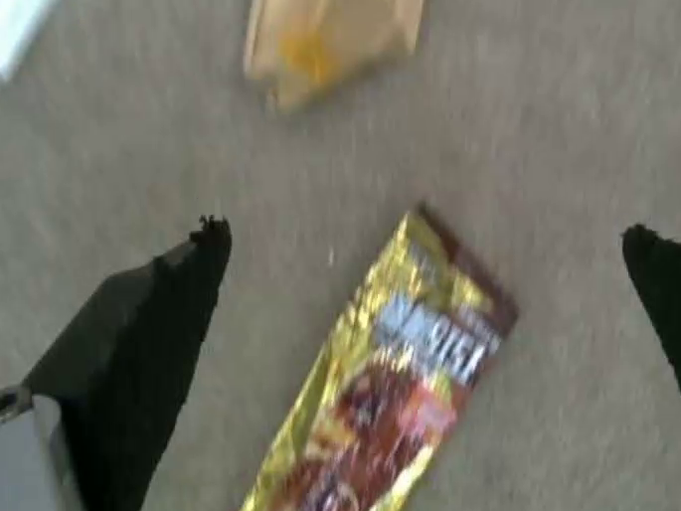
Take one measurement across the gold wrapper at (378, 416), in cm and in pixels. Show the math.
True size ≈ 7.0 cm
Edges: (308, 374), (435, 451)
Size in the image = √((435 - 308)² + (451 - 374)²) = 149 px
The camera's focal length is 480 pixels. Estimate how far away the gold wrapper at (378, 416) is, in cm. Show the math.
Distance = focal length × true size / size in the image = 480 × 7.0 / 149 = 22.6 cm
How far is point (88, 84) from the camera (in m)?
0.238
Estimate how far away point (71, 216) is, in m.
0.232
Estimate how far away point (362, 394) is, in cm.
23.4
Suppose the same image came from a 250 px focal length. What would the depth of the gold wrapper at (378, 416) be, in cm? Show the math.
Distance = focal length × true size / size in the image = 250 × 7.0 / 149 = 11.7 cm
